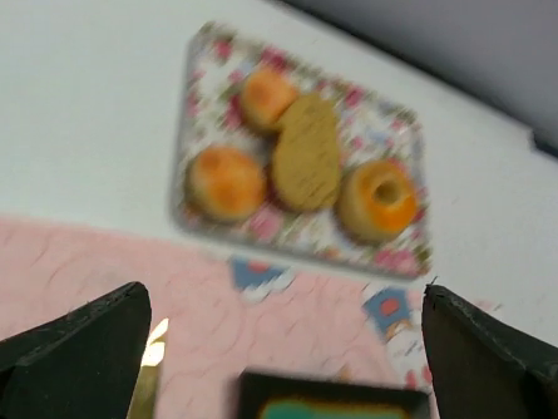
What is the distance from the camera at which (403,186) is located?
0.519 meters

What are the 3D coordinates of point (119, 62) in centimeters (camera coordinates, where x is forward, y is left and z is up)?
(43.9, 13.7, 12.7)

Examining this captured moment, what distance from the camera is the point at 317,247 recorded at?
1.581 ft

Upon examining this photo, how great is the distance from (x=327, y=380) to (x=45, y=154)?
0.943ft

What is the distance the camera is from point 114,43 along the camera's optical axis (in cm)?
44.3

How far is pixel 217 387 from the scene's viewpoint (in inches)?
15.18

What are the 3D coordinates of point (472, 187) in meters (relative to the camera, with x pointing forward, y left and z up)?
(0.652, -0.259, 0.029)

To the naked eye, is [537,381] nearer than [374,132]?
Yes

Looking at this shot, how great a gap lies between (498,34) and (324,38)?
22.5cm

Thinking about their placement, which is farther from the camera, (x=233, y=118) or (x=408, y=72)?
(x=408, y=72)

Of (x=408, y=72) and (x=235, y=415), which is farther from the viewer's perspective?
(x=408, y=72)

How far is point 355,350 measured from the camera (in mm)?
465

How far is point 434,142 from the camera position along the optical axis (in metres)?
0.639

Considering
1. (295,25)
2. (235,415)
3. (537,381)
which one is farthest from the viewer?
(295,25)

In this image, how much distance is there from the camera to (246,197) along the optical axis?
0.415 meters

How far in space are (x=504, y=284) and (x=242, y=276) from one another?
380 millimetres

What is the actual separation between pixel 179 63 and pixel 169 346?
0.259 meters

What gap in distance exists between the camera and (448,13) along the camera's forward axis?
595 mm

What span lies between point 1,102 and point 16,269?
0.127 m

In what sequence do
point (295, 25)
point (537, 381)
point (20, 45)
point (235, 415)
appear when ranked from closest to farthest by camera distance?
point (537, 381) < point (235, 415) < point (20, 45) < point (295, 25)

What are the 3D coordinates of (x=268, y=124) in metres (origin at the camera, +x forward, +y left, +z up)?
(0.465, 0.009, 0.078)

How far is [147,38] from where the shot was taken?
462 mm

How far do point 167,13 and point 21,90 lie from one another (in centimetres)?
16.3
